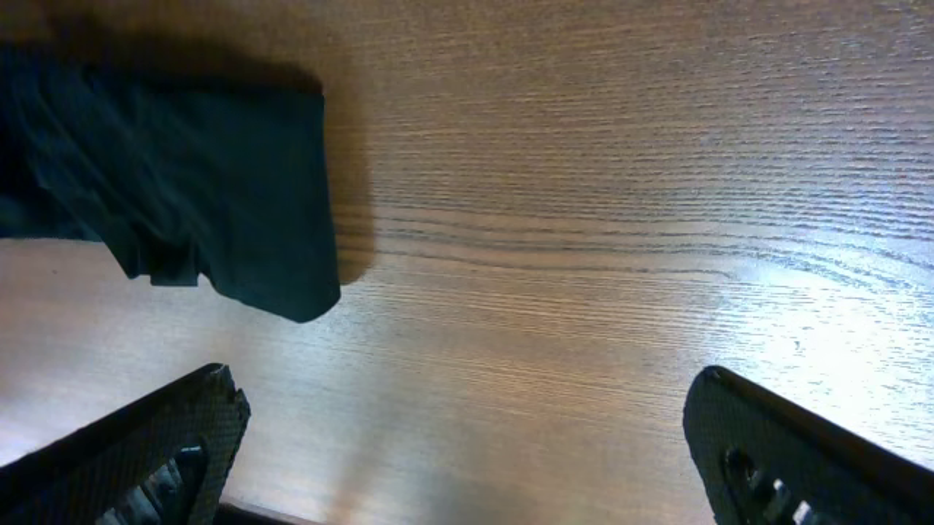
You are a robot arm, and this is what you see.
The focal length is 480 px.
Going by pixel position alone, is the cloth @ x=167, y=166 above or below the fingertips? above
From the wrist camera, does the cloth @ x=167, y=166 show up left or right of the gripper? left
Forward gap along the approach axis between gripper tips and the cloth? 16.6 cm
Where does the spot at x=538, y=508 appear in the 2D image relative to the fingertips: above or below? below
